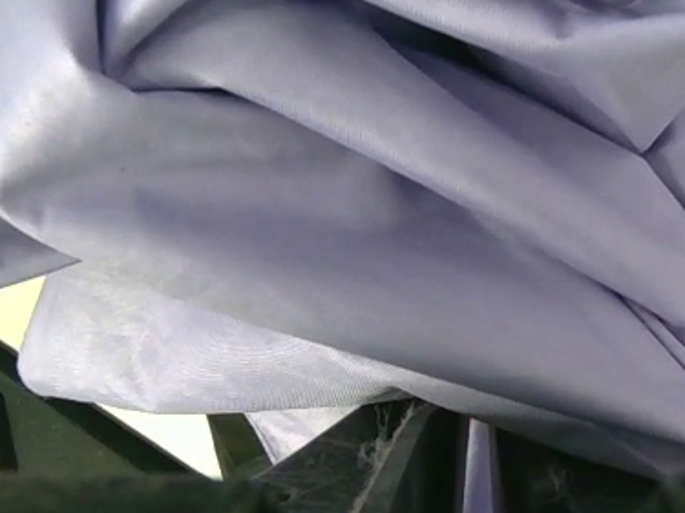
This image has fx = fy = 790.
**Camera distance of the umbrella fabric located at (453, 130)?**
8.7cm

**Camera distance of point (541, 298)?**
9.1cm

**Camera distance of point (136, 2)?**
8.7cm

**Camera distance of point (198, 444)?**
27.0cm

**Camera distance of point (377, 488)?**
7.5cm

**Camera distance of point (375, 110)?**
8.7cm

